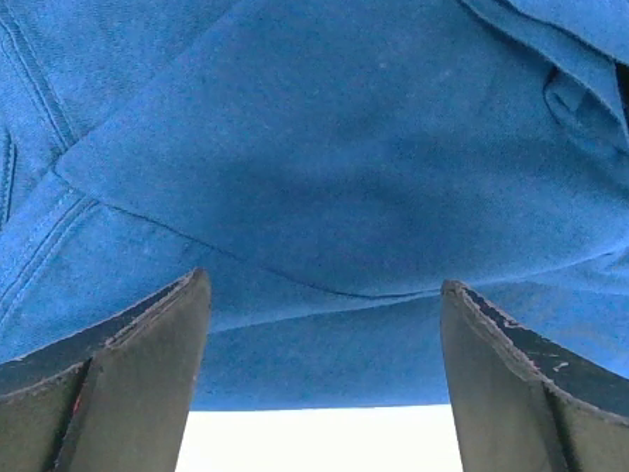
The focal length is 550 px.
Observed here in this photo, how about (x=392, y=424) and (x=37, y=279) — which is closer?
(x=37, y=279)

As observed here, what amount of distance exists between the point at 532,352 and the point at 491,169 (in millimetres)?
108

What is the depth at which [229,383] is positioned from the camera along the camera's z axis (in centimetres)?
21.4

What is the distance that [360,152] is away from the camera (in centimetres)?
18.9

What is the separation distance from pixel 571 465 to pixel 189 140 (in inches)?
5.82

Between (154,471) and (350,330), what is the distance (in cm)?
11.5

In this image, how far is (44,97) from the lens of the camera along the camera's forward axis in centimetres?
16.8

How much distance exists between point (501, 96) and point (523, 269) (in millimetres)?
61

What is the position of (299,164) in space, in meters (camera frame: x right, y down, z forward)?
(-0.005, -0.025, 0.188)

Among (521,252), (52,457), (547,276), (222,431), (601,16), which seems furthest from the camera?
(222,431)

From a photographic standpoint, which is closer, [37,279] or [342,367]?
[37,279]

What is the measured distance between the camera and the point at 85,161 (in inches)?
6.94

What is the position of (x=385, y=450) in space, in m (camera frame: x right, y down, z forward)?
(0.034, 0.102, 0.262)

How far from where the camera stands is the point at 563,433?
6.5 cm

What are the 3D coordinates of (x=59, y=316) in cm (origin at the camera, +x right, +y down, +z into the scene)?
(-8.7, 2.8, 19.4)

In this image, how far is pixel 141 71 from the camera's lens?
0.170m

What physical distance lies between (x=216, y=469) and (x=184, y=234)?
11.6cm

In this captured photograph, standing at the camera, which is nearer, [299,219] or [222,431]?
[299,219]

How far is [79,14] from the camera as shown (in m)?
0.163

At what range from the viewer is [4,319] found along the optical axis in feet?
0.628

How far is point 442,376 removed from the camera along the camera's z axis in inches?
8.94

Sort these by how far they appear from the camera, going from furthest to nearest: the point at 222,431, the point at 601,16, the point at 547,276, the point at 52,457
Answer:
the point at 222,431
the point at 547,276
the point at 601,16
the point at 52,457

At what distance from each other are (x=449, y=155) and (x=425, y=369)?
0.296 feet
